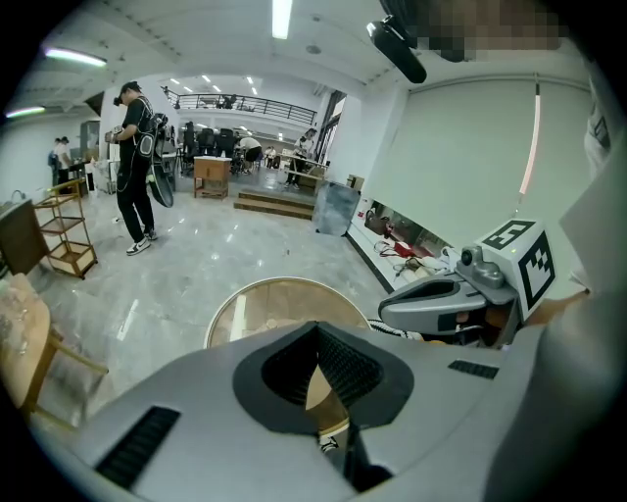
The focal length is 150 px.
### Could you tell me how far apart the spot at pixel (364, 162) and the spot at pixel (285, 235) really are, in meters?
1.688 meters

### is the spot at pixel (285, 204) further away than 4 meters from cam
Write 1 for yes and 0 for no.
0

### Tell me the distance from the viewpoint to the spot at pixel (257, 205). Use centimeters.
239.8 centimeters

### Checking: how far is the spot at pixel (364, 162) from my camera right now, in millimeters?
2079 millimeters

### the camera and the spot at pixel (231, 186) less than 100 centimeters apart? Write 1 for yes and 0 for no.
0

